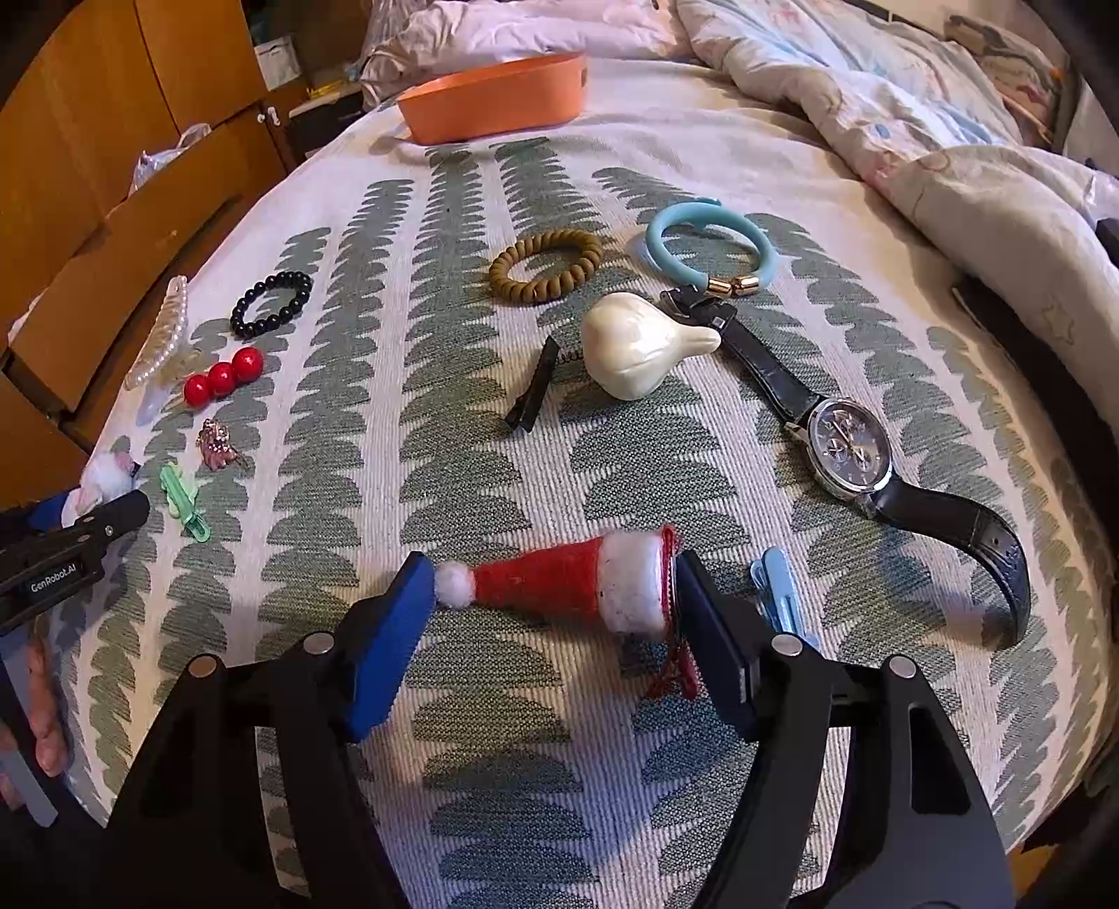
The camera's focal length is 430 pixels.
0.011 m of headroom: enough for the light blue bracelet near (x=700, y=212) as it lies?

No.

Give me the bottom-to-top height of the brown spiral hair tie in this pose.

0.018 m.

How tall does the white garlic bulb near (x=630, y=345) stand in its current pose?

0.042 m.

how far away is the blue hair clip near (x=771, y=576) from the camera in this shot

0.103 m.

